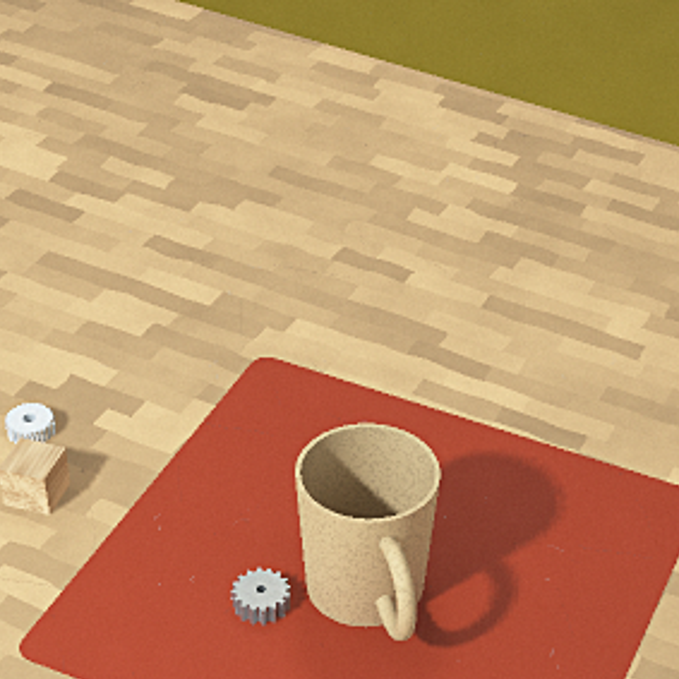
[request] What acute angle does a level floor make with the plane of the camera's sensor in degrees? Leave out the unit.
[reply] 51
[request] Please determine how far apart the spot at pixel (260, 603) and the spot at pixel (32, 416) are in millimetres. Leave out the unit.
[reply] 217
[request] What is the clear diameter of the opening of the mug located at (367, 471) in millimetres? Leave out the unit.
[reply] 73
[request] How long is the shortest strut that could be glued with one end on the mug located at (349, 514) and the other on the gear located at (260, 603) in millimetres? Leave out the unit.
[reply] 10
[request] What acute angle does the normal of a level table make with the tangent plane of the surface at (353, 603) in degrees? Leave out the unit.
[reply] 4
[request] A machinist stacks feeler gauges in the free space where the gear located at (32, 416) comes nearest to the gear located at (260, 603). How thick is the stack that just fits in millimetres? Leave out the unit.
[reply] 176
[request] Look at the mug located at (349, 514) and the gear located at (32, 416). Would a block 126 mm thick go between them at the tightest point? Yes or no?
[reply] Yes
